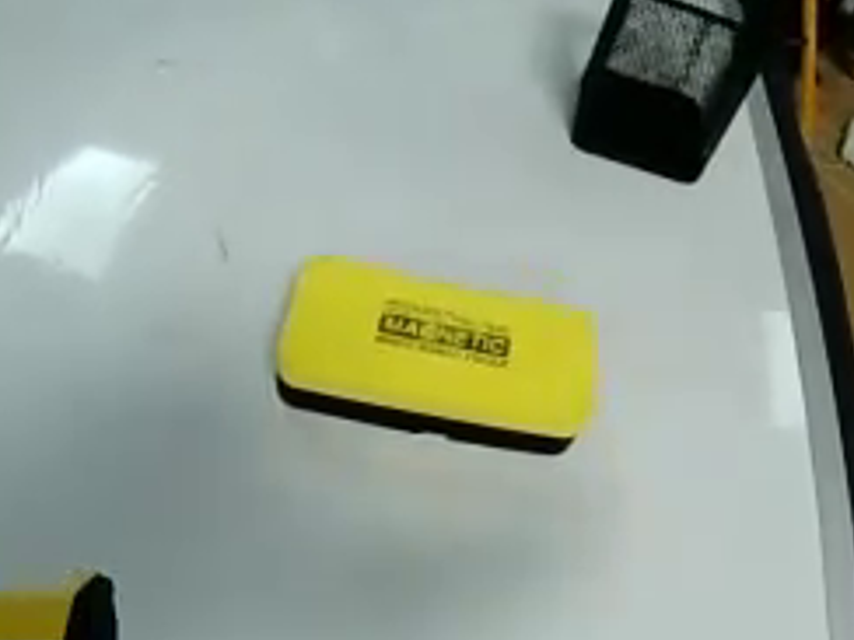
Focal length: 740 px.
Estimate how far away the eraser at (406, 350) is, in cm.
26.1
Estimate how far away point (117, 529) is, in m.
0.201
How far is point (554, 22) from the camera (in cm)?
44.9
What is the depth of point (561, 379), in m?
0.260
